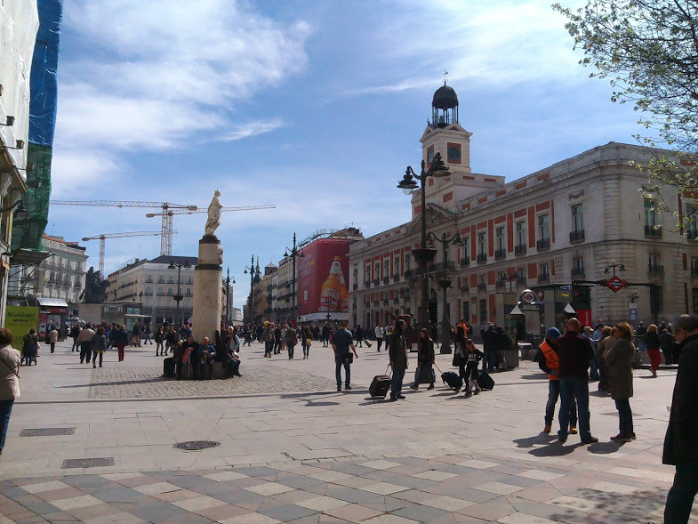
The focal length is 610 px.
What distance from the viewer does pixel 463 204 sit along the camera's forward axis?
52844mm

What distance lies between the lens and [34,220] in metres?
29.1

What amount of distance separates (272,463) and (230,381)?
31.8 ft

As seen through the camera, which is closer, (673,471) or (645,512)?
(645,512)

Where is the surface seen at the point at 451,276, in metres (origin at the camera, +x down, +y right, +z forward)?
(1.25, 8.97, 53.31)

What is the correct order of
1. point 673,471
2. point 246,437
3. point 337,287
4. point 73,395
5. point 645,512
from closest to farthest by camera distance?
point 645,512 < point 673,471 < point 246,437 < point 73,395 < point 337,287

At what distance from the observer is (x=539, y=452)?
7352mm

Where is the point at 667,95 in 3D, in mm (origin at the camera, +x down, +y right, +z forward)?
(-2337, 4474, 8539)

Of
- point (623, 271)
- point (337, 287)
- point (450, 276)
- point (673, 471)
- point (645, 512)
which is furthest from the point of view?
point (337, 287)

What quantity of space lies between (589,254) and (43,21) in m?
32.0

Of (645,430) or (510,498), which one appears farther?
(645,430)

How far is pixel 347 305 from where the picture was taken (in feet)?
255

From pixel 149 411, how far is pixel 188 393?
2646 mm

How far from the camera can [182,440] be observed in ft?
26.3

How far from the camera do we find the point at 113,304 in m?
55.1

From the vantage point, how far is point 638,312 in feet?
115

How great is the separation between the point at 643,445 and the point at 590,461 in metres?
1.38

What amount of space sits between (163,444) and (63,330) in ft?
134

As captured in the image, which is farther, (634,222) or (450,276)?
(450,276)

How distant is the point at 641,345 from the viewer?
2247 centimetres

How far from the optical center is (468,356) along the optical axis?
12875mm

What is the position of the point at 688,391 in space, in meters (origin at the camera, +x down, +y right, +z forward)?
(0.83, 2.17, 3.88)

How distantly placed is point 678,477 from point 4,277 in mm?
24641
